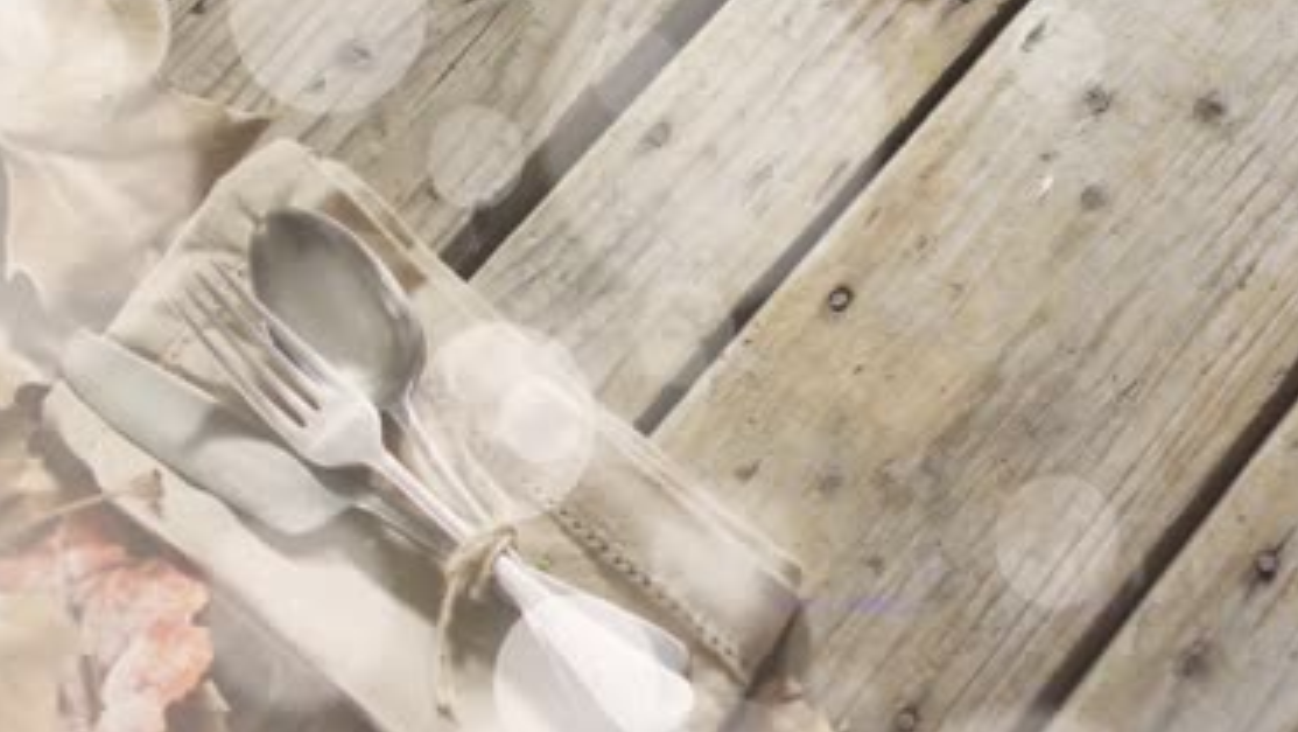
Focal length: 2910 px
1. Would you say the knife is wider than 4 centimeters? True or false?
False
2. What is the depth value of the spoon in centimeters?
88.3 centimeters
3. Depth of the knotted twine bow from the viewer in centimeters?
85.7 centimeters
